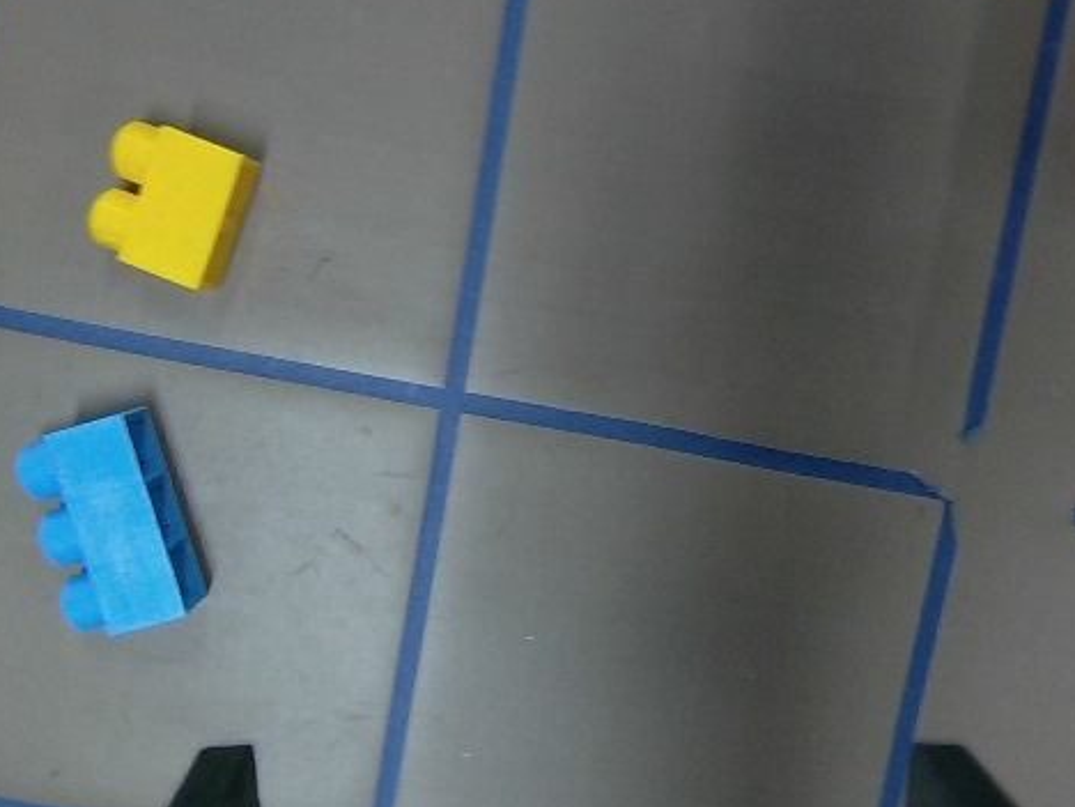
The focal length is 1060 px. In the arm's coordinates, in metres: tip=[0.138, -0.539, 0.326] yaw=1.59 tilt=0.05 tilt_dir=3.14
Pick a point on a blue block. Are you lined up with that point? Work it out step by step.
Blue block: pixel (115, 525)
Spot straight below the gripper: (539, 456)
Gap right in the picture ≈ -0.184 m
Gap up in the picture ≈ -0.023 m
Picture right, in the arm's axes = (cos(yaw), sin(yaw)) = (cos(1.59), sin(1.59)) = (-0.019, 1.000)
Picture up, in the arm's axes = (-sin(yaw), cos(yaw)) = (-1.000, -0.019)
Move = gap right * picture right + gap up * picture up = -0.184 * (-0.019, 1.000) + (-0.023) * (-1.000, -0.019) = (0.026, -0.184) m
Goal = tip + move = (0.138, -0.539) + (0.026, -0.184) = (0.164, -0.723) m
Length of the move = sqrt(0.026^2 + (-0.184)^2) = 0.186 m
Lined up (within 0.02 m)? 0.186 >= 0.02, so no
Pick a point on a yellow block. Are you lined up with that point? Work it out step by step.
Yellow block: pixel (171, 231)
Spot straight below the gripper: (539, 456)
Gap right in the picture ≈ -0.156 m
Gap up in the picture ≈ 0.104 m
Picture right, in the arm's axes = (cos(yaw), sin(yaw)) = (cos(1.59), sin(1.59)) = (-0.019, 1.000)
Picture up, in the arm's axes = (-sin(yaw), cos(yaw)) = (-1.000, -0.019)
Move = gap right * picture right + gap up * picture up = -0.156 * (-0.019, 1.000) + 0.104 * (-1.000, -0.019) = (-0.101, -0.158) m
Goal = tip + move = (0.138, -0.539) + (-0.101, -0.158) = (0.037, -0.697) m
Length of the move = sqrt((-0.101)^2 + (-0.158)^2) = 0.188 m
Lined up (within 0.02 m)? 0.188 >= 0.02, so no
